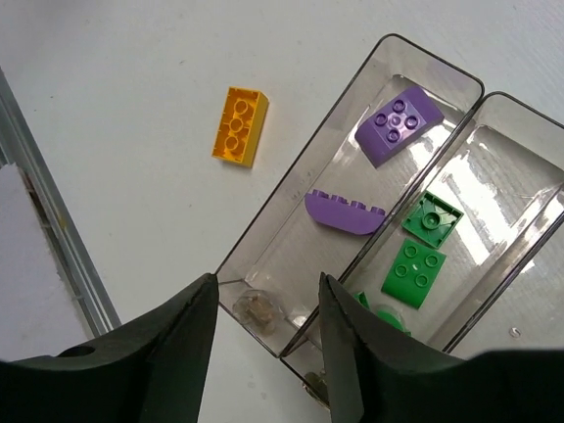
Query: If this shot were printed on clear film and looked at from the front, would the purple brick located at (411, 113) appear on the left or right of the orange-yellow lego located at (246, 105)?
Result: Right
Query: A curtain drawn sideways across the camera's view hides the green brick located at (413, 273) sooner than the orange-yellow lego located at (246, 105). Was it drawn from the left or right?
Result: Right
